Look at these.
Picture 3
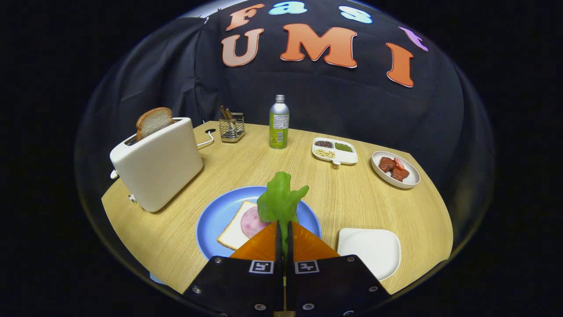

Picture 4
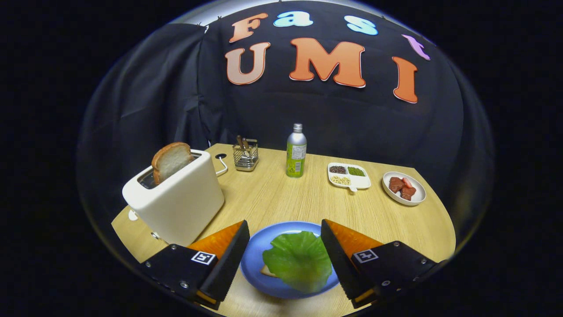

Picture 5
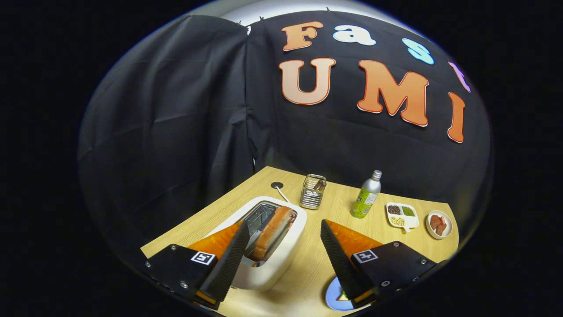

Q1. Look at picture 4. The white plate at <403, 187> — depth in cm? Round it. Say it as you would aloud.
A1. Thirty-nine centimetres.

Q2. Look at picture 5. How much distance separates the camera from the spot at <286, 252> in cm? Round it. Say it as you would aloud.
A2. Sixteen centimetres.

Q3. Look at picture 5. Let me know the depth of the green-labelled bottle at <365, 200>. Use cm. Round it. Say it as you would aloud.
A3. Thirty-eight centimetres.

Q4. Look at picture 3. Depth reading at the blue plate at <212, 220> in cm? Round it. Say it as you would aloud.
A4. Twenty-one centimetres.

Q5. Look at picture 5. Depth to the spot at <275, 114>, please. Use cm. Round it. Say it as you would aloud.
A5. Eighty-four centimetres.

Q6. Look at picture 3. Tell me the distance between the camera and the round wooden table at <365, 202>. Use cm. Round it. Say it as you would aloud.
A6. Twenty-nine centimetres.

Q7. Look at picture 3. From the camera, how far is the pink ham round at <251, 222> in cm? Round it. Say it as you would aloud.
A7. Twenty-one centimetres.

